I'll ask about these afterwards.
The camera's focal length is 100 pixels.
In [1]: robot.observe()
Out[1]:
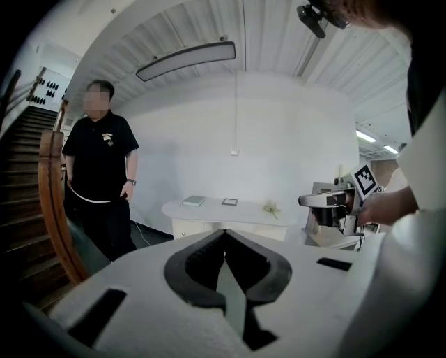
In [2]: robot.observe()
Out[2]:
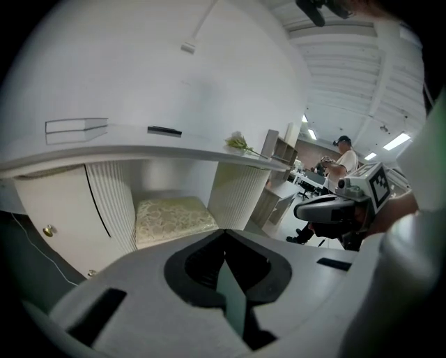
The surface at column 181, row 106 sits 59 cm from the camera.
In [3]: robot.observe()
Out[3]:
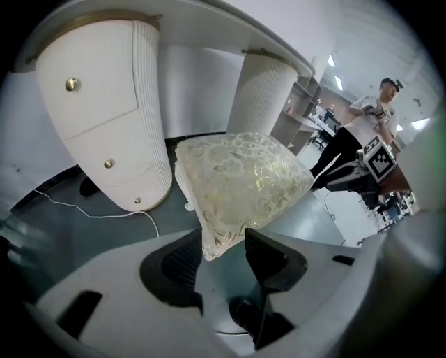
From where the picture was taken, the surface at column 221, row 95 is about 74 cm away.
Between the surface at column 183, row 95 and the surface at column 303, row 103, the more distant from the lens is the surface at column 303, row 103.
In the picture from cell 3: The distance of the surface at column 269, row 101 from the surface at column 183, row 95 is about 58 cm.
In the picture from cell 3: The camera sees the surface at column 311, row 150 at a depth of 243 cm.
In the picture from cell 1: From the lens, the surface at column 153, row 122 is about 153 cm away.
